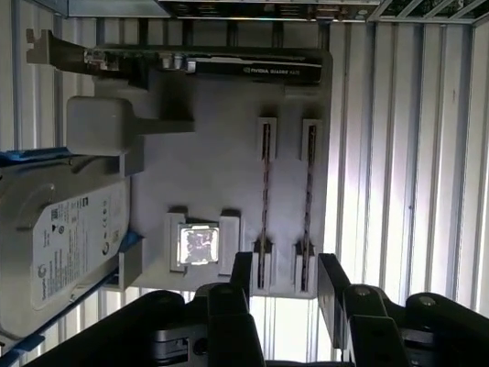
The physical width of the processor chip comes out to 0.04 m.
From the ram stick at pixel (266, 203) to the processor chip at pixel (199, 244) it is 0.07 m.
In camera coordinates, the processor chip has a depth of 0.31 m.
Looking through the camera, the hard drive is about 0.23 m away.
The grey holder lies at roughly 0.31 m from the camera.
